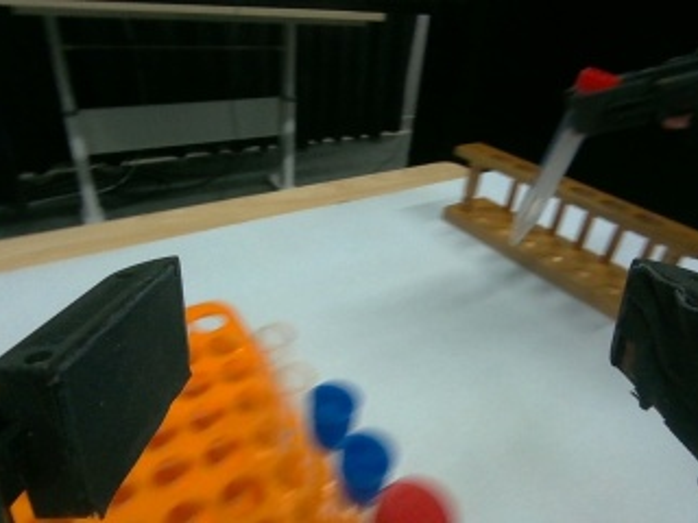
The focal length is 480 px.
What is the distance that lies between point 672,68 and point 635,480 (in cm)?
23.8

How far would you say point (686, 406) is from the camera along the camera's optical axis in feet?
0.238

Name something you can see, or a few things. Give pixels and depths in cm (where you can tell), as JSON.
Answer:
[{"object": "blurred red cap", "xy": [413, 502]}, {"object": "red-capped tube", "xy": [548, 181], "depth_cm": 29.8}, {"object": "wooden rack", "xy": [592, 238]}, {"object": "orange rack", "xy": [221, 458], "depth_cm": 21.0}]

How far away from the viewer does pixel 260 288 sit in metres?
0.397

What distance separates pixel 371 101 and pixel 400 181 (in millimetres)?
2077

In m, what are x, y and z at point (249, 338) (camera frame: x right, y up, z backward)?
(-0.057, -0.045, -0.274)

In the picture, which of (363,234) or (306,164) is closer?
(363,234)

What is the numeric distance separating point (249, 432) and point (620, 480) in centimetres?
21.3

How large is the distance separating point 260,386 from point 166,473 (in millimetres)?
59

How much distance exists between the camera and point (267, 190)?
2021mm

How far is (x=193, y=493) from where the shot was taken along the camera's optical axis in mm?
192

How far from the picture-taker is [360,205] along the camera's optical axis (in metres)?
0.549

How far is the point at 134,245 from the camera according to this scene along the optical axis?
17.20 inches

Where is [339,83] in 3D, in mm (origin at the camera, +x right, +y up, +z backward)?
(-50, 913, -2432)

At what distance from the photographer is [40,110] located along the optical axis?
1.784m

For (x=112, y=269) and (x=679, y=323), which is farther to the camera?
(x=112, y=269)

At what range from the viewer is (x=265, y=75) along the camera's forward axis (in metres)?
2.040

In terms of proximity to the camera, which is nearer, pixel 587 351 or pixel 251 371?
pixel 251 371
